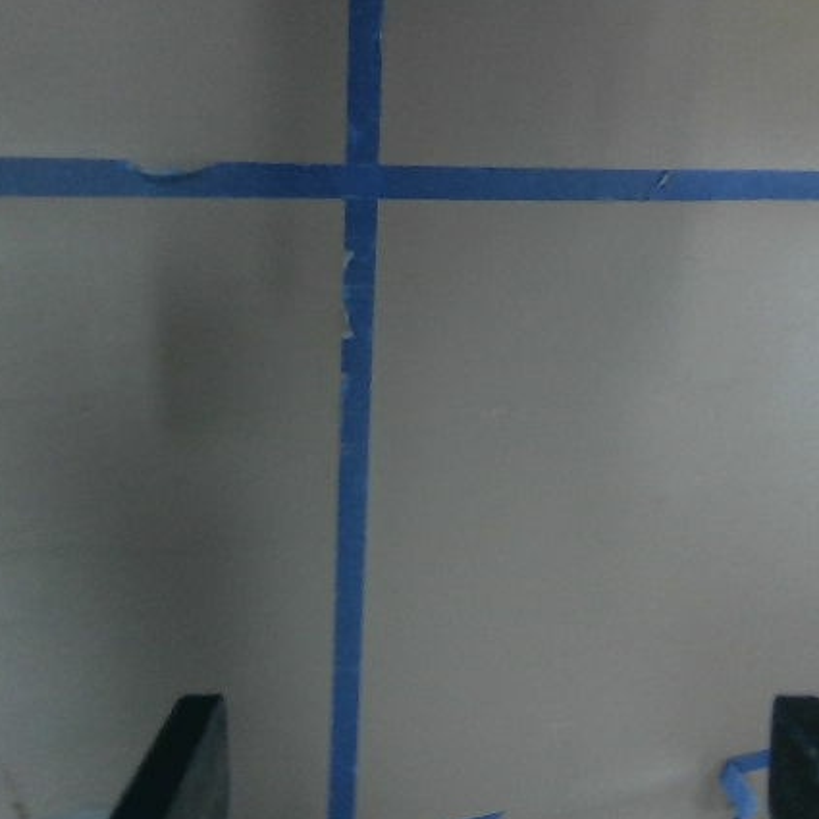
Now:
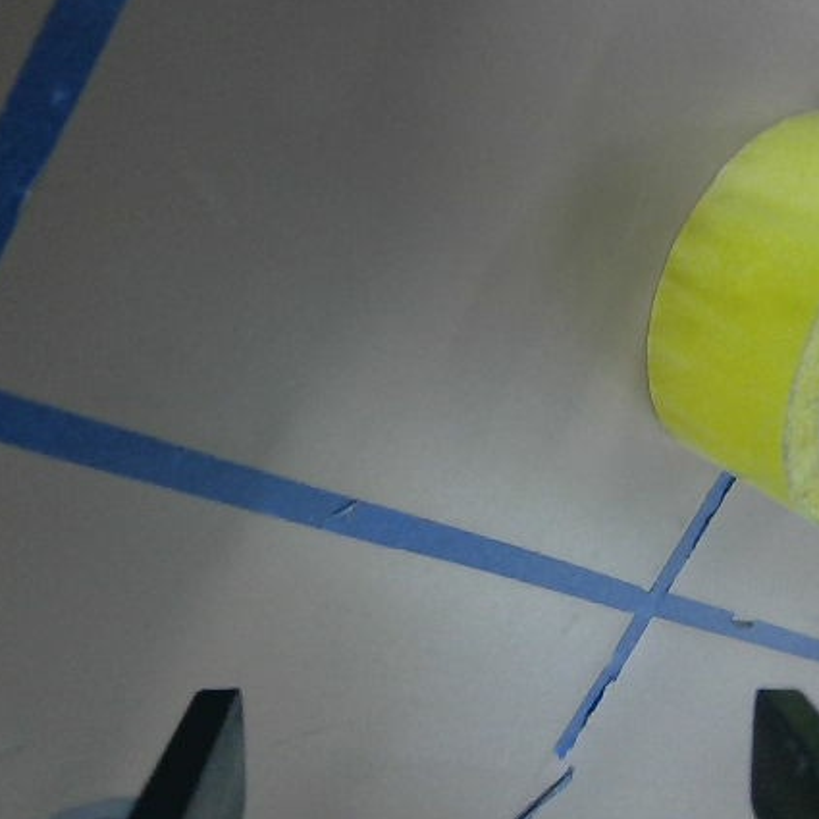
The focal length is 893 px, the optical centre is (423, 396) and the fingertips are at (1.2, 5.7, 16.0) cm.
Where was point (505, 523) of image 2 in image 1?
[805, 154]
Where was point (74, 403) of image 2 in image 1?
[458, 160]
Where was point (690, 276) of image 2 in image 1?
out of view
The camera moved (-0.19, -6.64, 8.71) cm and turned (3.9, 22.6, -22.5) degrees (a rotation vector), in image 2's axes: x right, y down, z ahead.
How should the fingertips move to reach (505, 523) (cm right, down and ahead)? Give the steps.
Match in image 1: (805, 154)
Lens distortion: small
Without the rotation = (805, 154) rotated by (-3.9, -22.6, 22.5) degrees = (482, 319)
Parallax in y = 319 - 523 = -204 px
Pixels from centre = 319 - 396 = -77 px
Depth = (focal length · move down - pixels from centre · move ahead) / parallax = (893 · (-6.64) - (-77) · 8.71) / (-204) = (-5929.52 - (-670.67)) / (-204) = -5258.85 / (-204) = 25.8 cm
Right of the camera = (x - centre x) · depth / focal length = (505 - 423) · 25.8 / 893 = 2.4 cm
Down from the camera = (y - centre y) · depth / focal length = (523 - 396) · 25.8 / 893 = 3.7 cm
From the fingertips = (right, down, depth) - fingertips = (2.4, 3.7, 25.8) - (1.2, 5.7, 16.0) = (1.2, -2.0, 9.8) cm
Would the fingertips close on that exact spot? no
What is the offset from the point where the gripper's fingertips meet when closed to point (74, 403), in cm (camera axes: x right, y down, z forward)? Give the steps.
Match in image 1: (458, 160)
Lens distortion: small
Without the rotation = (458, 160) rotated by (-3.9, -22.6, 22.5) degrees = (185, 176)
Parallax in y = 176 - 403 = -227 px
Pixels from centre = 176 - 396 = -220 px
Depth = (focal length · move down - pixels from centre · move ahead) / parallax = (893 · (-6.64) - (-220) · 8.71) / (-227) = (-5929.52 - (-1916.2)) / (-227) = -4013.32 / (-227) = 17.7 cm
Right of the camera = (x - centre x) · depth / focal length = (74 - 423) · 17.7 / 893 = -6.9 cm
Down from the camera = (y - centre y) · depth / focal length = (403 - 396) · 17.7 / 893 = 0.1 cm
From the fingertips = (right, down, depth) - fingertips = (-6.9, 0.1, 17.7) - (1.2, 5.7, 16.0) = (-8.1, -5.6, 1.7) cm
Would the fingertips close on that exact spot? no
